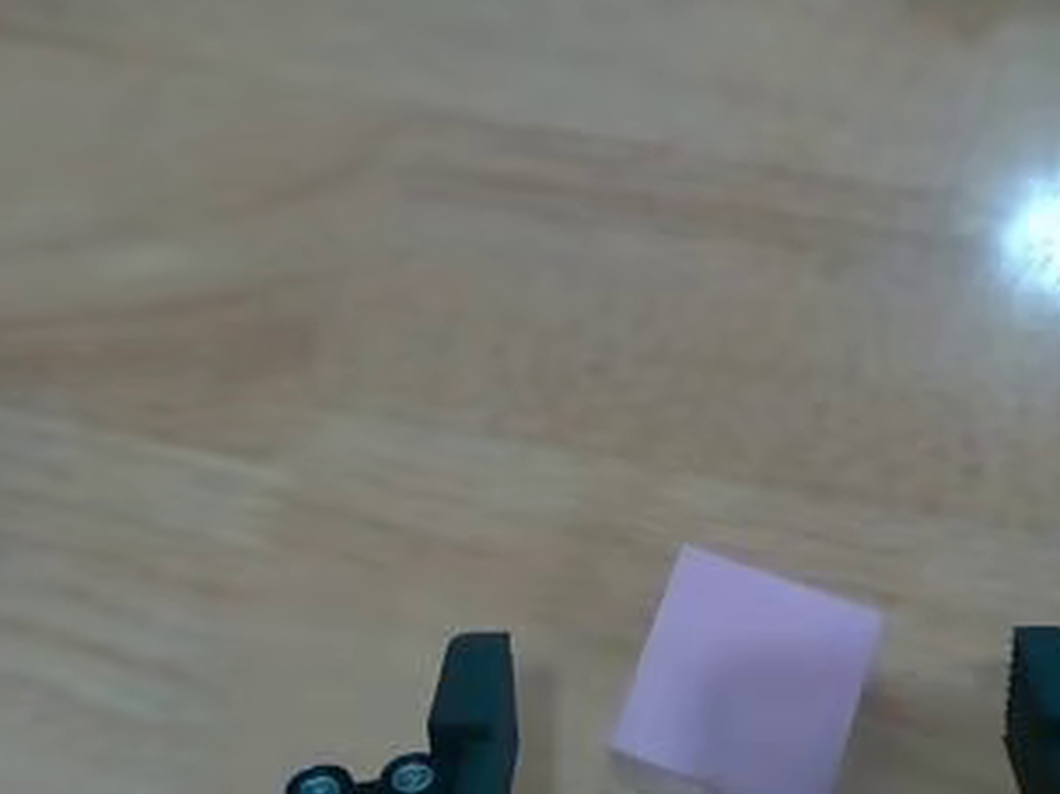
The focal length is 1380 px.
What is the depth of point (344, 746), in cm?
21.1
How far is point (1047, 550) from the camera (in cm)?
22.2
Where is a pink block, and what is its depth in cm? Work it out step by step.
Position in the image: (753, 676)
Opposite edges: (643, 652), (852, 721)
Size in the image = sqrt((852 - 643)^2 + (721 - 652)^2) = 220 px
True size: about 2.9 cm
Distance = focal length * true size / size in the image = 1380 * 2.9 / 220 = 18.2 cm
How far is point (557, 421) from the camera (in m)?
0.235
